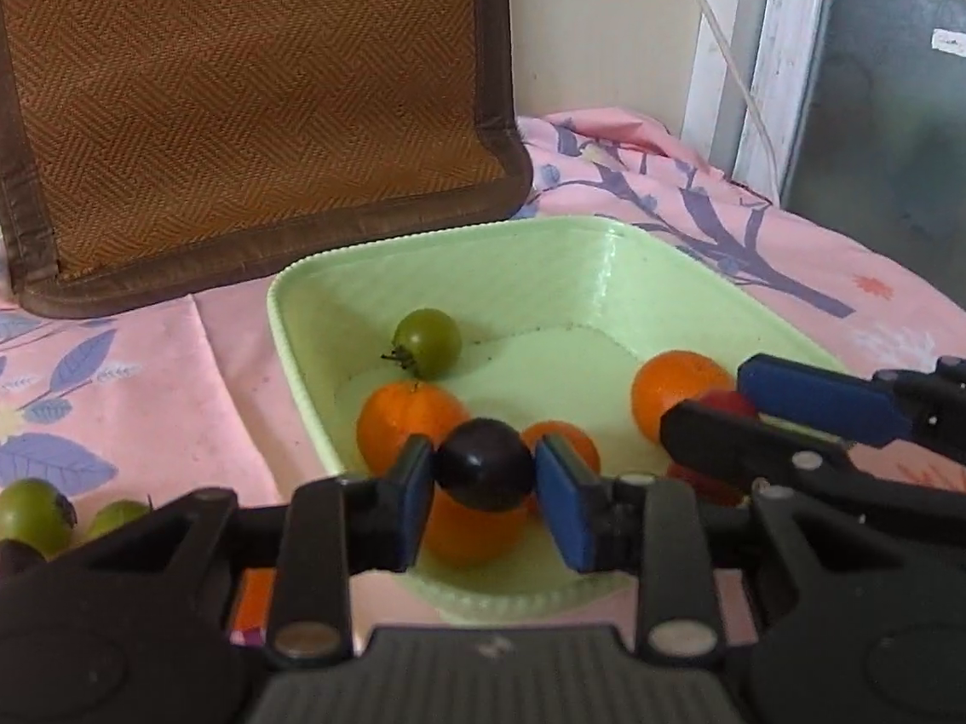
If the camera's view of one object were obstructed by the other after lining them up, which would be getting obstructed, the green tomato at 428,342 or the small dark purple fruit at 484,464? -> The green tomato
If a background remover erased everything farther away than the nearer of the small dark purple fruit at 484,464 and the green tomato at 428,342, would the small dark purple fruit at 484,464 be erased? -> No
